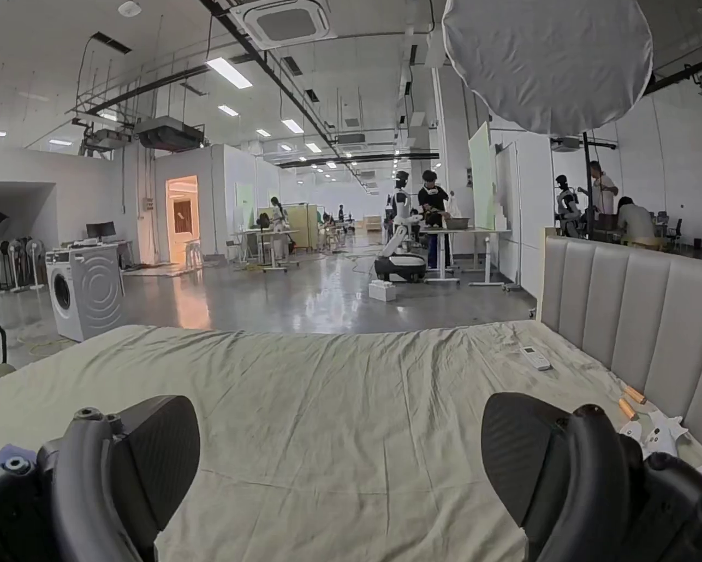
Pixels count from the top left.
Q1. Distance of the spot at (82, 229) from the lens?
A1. 211.6 in, roughly.

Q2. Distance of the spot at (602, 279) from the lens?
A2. 28.4 in, roughly.

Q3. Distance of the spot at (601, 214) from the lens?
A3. 122.1 in, roughly.

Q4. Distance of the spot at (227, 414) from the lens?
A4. 26.5 in, roughly.

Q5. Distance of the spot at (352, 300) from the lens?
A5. 140.2 in, roughly.

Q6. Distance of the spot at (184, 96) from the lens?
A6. 240.5 in, roughly.

